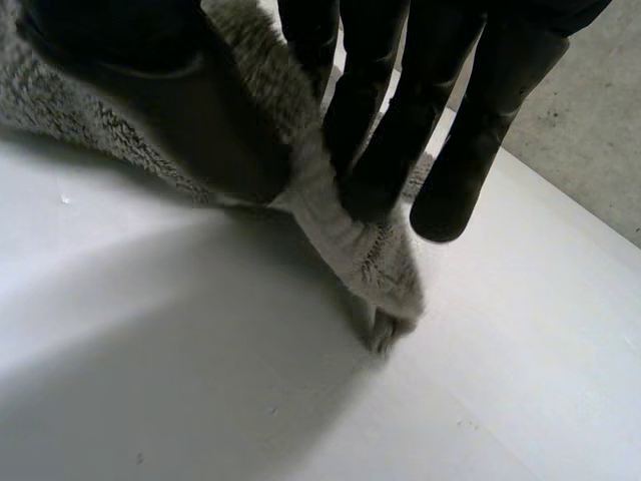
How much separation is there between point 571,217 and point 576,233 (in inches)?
2.15

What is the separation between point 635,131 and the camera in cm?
51.6

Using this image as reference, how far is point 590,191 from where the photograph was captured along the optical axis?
0.560 metres

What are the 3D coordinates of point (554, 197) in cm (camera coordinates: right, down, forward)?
(31.3, -5.2, 51.7)

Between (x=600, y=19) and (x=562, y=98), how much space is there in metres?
0.100

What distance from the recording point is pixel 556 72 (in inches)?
21.60

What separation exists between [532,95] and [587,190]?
0.521 ft

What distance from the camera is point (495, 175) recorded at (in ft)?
1.513

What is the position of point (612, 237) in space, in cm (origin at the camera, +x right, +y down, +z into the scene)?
(38.3, 0.1, 50.7)

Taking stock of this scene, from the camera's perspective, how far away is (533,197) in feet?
1.535

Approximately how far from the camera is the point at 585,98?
53.8 centimetres

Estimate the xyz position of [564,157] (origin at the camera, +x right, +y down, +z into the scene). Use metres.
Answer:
(0.360, -0.115, 0.569)

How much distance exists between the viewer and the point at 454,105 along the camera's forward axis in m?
0.632

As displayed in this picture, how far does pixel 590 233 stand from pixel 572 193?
0.132 metres

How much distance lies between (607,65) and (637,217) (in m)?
0.209

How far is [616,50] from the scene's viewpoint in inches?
19.98

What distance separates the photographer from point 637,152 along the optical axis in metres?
0.520
